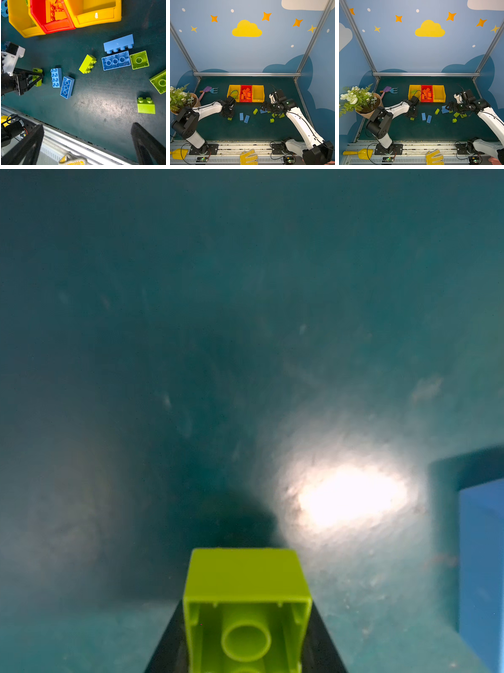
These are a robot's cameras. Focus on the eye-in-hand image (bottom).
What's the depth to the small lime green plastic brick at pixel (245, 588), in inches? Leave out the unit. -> 2.7
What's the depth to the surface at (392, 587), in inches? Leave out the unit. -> 4.1
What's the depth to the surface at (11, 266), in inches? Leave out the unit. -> 2.7
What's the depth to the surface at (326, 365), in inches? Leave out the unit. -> 3.2
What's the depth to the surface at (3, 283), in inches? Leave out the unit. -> 2.7
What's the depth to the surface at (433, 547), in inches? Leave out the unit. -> 4.0
